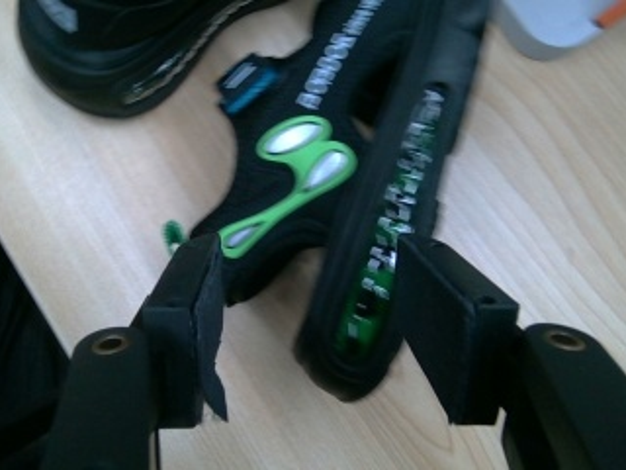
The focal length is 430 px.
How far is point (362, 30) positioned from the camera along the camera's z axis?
0.134m

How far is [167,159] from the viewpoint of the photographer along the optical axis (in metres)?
0.194

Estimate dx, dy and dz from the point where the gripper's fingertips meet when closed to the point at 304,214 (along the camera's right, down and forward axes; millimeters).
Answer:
(-1, -13, 23)

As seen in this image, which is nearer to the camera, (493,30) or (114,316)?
(114,316)

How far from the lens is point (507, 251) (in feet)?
0.693

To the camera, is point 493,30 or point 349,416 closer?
point 349,416

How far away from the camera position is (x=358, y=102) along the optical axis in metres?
0.138

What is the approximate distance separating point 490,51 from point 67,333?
24.4 cm

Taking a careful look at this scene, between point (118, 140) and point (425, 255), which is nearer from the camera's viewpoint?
point (425, 255)

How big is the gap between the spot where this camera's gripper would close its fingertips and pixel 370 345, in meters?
0.035

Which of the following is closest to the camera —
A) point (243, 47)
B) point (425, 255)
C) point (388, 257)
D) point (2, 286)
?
point (425, 255)

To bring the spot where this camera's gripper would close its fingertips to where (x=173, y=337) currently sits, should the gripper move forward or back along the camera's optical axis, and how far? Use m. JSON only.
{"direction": "back", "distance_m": 0.044}

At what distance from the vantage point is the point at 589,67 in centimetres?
22.9

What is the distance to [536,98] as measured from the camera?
223mm

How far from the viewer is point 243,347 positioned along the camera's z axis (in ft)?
0.618

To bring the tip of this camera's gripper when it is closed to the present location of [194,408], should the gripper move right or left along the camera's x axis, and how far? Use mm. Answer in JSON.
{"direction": "left", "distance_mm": 19}

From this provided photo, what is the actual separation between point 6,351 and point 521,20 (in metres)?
0.335

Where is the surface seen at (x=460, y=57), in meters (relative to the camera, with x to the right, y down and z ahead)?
(0.042, -0.051, 0.127)

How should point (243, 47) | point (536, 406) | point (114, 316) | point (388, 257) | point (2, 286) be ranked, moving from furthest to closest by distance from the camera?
point (2, 286) → point (243, 47) → point (114, 316) → point (388, 257) → point (536, 406)

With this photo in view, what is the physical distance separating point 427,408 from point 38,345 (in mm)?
225

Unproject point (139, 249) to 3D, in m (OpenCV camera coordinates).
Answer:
(-0.079, 0.007, 0.187)

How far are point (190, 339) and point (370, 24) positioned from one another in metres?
0.112

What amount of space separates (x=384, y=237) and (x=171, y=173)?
0.113 metres

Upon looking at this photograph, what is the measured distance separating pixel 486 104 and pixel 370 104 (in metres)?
0.107

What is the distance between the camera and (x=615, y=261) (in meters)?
0.218

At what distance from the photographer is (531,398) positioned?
65 millimetres

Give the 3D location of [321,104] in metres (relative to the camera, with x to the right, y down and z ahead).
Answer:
(0.002, -0.041, 0.135)
